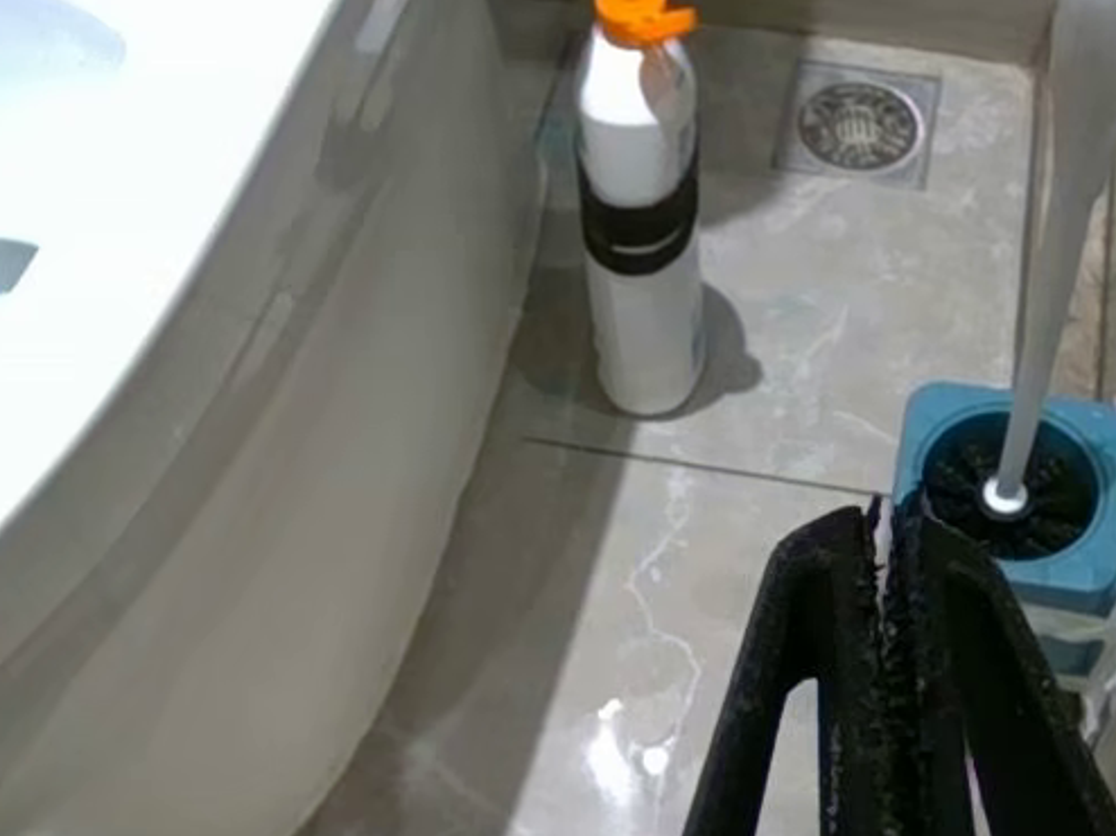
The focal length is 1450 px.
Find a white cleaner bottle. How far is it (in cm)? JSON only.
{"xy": [640, 77], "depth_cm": 62.1}
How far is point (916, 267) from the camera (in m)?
0.895
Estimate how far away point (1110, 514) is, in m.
0.613
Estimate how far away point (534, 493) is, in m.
0.834
